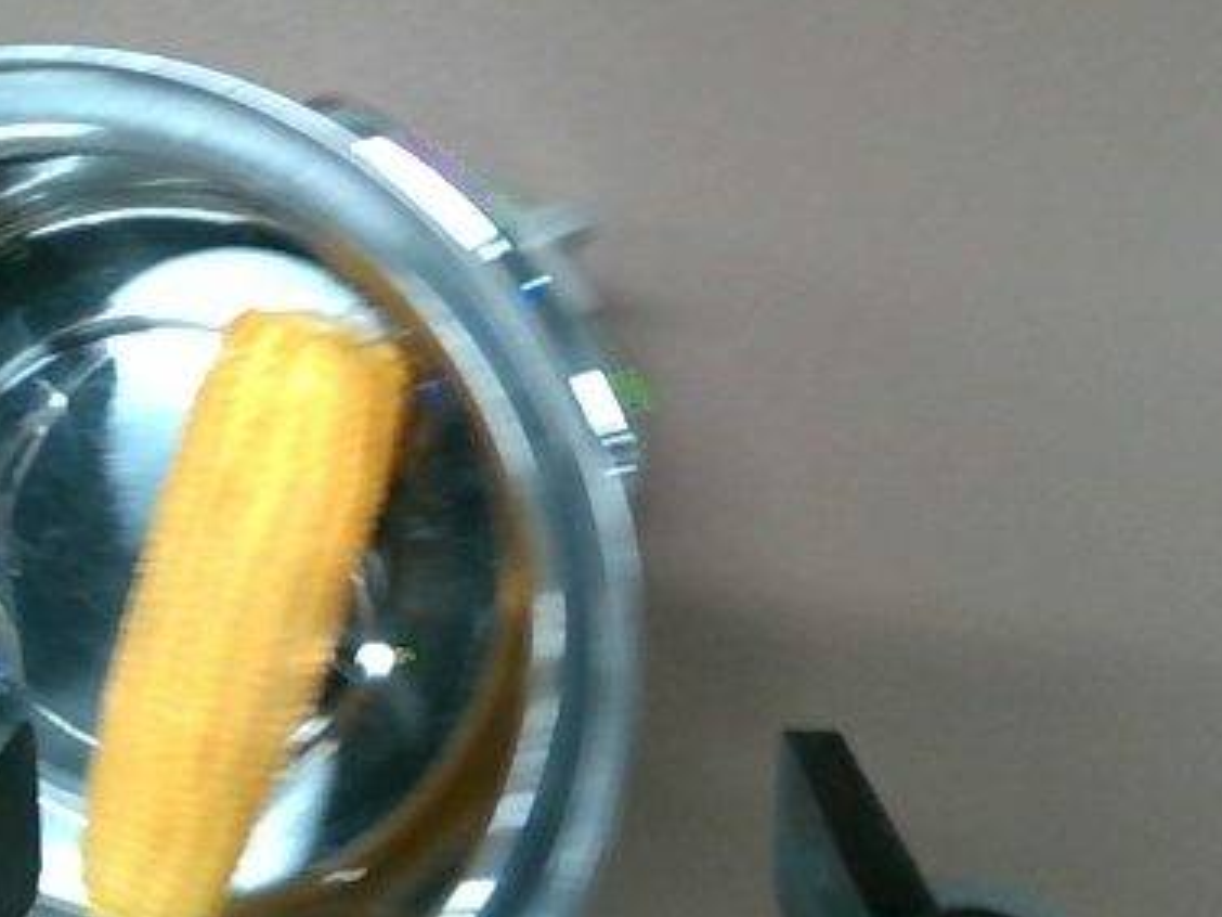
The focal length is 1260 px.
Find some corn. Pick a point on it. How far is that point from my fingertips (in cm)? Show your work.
Where the fingertips would meet: at (419, 759), depth ~ 16.4 cm
Corn: at (238, 606), depth ~ 27.0 cm
Ahead = object depth - fingertip depth = 27.0 - 16.4 = 10.6 cm
Right of the fingertips ~ -4.6 cm
Down from the fingertips ~ 0.6 cm
Distance = sqrt(ahead**2 + right**2 + down**2) = sqrt(10.6**2 + (-4.6)**2 + 0.6**2) = 11.6 cm
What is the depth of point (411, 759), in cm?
32.9
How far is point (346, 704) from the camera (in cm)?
33.6
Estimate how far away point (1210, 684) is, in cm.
37.8
